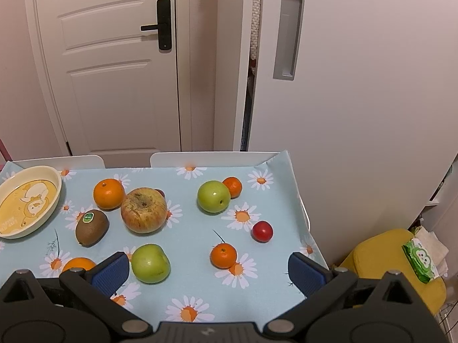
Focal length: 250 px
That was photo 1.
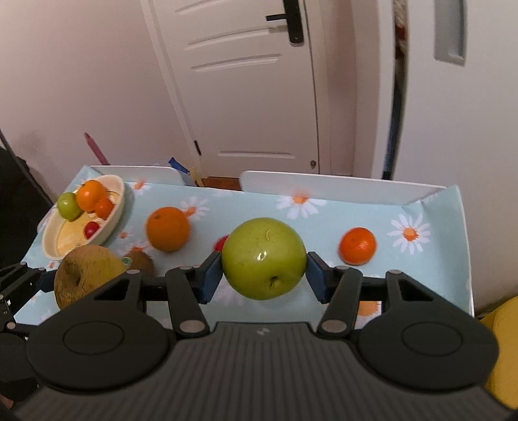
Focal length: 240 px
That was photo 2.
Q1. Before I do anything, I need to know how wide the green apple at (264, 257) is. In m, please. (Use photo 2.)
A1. Probably around 0.046 meters.

